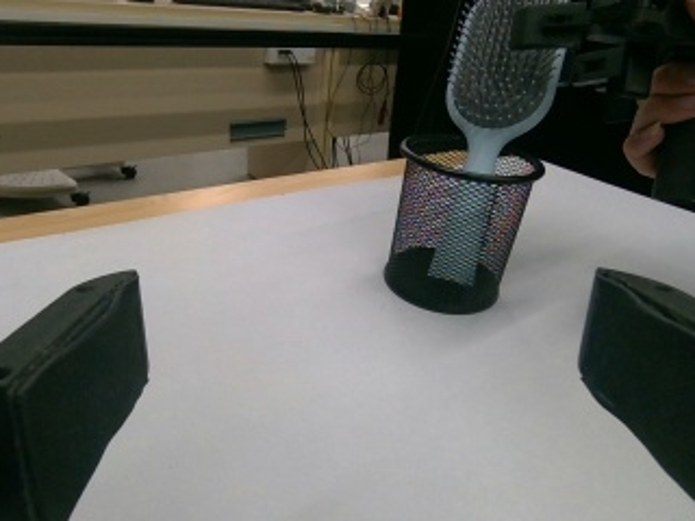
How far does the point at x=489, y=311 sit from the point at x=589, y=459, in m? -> Close to 0.118 meters.
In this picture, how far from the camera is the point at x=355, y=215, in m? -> The depth is 0.448 meters.
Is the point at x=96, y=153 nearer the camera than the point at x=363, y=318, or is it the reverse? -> That would be the point at x=363, y=318.
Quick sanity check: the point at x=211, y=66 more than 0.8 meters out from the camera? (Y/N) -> Y.
